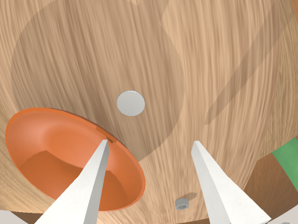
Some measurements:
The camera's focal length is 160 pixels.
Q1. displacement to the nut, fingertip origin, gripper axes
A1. 47mm right, 114mm down and 6mm forward

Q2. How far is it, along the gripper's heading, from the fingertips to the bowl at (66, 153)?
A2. 12mm

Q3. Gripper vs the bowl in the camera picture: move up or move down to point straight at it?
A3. down

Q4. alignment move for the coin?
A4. 17mm left and 37mm up

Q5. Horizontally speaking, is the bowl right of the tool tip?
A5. no

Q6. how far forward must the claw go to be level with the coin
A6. 10mm

